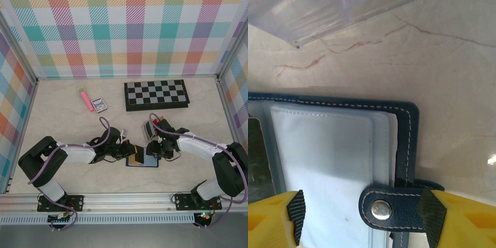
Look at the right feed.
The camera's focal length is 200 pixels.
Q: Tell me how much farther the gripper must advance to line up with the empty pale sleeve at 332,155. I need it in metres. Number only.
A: 0.016
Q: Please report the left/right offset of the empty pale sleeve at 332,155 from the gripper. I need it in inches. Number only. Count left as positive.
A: +0.6
